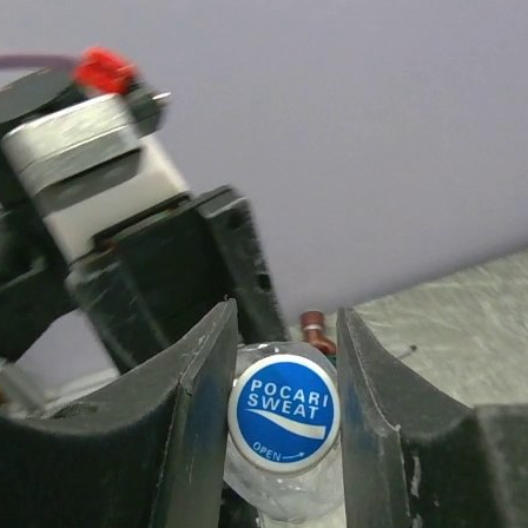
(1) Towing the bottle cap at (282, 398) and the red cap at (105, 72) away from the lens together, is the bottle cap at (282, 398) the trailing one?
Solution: Yes
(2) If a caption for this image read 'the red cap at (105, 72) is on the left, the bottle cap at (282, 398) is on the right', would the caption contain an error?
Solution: No
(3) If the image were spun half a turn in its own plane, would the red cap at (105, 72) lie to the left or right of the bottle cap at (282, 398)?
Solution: Right
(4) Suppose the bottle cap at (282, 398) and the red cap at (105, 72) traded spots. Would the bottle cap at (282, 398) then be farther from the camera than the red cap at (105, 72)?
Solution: Yes
